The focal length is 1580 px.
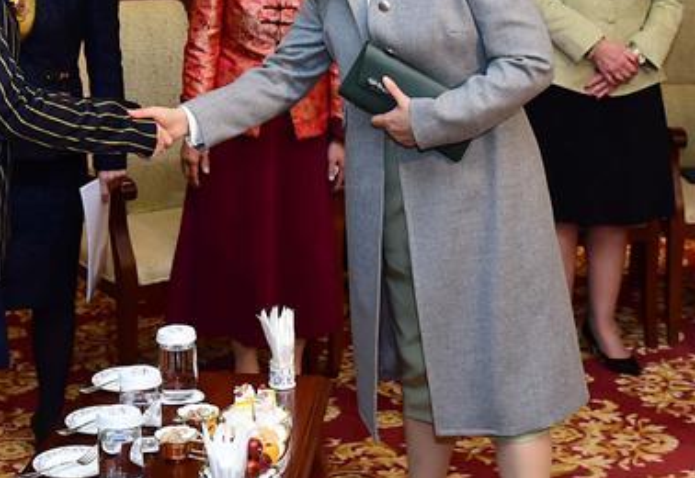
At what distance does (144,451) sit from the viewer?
2734mm

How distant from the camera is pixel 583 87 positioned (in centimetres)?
510

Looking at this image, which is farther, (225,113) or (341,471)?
(341,471)

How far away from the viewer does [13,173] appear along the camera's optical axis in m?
4.01

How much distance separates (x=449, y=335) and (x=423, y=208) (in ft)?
0.83

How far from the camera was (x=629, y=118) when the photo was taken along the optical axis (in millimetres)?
5166

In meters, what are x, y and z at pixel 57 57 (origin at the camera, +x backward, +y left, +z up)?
(-4.14, 0.77, 0.48)

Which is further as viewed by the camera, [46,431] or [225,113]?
[46,431]

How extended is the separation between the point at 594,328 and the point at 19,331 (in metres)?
2.03

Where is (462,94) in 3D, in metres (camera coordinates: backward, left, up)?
(-2.96, -0.21, 0.27)

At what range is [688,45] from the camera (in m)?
6.26

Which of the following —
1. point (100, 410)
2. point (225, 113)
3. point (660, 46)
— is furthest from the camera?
point (660, 46)

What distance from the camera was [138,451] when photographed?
273 centimetres

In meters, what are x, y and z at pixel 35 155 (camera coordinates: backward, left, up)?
(-3.93, 0.78, 0.21)

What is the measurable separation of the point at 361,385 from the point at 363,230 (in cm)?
34

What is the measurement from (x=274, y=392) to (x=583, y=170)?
7.94ft

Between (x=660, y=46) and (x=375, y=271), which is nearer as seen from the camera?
(x=375, y=271)

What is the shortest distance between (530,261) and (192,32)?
1.70m

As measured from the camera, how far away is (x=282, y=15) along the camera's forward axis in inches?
170

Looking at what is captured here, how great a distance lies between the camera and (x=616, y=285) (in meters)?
5.37

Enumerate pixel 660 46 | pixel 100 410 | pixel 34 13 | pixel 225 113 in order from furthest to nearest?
1. pixel 660 46
2. pixel 34 13
3. pixel 225 113
4. pixel 100 410

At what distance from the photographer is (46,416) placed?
4.27 m

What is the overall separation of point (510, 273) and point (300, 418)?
0.50 metres
